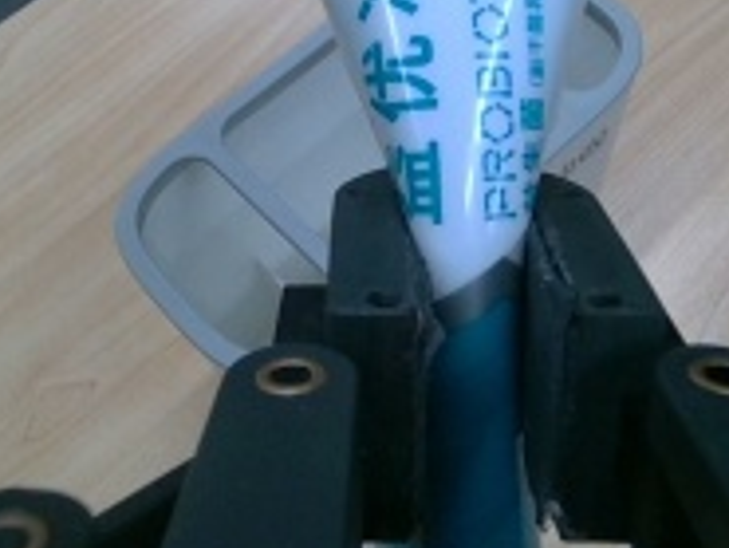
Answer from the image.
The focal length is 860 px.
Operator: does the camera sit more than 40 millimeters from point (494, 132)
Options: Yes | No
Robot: Yes
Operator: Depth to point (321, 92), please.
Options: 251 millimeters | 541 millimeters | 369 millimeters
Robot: 251 millimeters
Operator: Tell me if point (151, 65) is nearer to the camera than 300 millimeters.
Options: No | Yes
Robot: No
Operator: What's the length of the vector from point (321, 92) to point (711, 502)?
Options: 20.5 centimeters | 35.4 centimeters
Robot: 20.5 centimeters
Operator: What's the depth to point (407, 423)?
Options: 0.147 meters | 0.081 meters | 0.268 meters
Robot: 0.081 meters
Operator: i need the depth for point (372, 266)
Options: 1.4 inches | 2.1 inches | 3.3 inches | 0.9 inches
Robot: 3.3 inches
